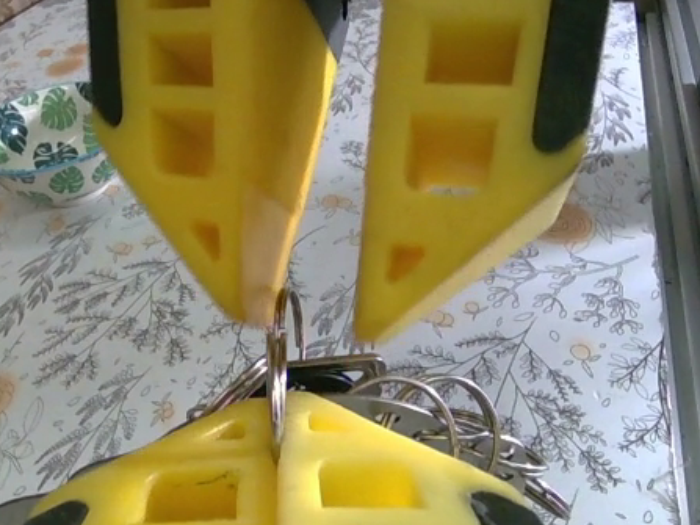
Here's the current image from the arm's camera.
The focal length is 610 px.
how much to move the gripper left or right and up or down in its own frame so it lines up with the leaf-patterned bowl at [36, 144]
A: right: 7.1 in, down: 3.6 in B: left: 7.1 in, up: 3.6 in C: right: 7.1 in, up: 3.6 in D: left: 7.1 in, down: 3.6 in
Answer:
D
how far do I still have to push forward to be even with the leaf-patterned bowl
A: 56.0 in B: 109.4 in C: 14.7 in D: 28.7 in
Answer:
C
